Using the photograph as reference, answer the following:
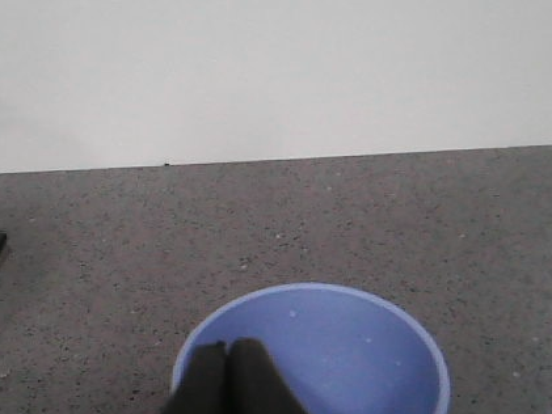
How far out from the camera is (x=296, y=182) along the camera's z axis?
50.2 cm

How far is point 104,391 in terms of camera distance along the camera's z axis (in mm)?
333

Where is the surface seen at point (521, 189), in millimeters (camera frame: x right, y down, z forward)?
(173, -12, 470)

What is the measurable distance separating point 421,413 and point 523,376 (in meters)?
0.147

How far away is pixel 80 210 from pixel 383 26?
26.9cm

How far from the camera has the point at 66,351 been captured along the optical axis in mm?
360

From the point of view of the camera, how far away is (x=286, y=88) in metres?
0.521

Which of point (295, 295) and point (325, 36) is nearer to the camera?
point (295, 295)

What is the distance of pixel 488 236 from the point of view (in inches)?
16.84

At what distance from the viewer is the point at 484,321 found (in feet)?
1.184

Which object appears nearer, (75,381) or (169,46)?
(75,381)

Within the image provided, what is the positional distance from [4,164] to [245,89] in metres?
0.227

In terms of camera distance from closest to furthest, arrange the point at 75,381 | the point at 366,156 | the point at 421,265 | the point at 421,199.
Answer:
the point at 75,381
the point at 421,265
the point at 421,199
the point at 366,156

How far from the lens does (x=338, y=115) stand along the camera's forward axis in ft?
1.740

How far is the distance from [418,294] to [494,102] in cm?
19.7

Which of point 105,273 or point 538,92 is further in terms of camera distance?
point 538,92

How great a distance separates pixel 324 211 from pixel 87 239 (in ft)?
0.569

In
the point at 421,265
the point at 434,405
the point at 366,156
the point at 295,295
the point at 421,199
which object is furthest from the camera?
the point at 366,156

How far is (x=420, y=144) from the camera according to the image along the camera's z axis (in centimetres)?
53.2

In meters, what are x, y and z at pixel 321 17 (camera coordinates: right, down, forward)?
(0.034, -0.142, 0.490)

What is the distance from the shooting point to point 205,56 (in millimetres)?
507

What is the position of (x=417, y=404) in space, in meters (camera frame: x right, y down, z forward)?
(0.045, 0.063, 0.207)

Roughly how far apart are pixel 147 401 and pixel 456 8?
13.44 inches
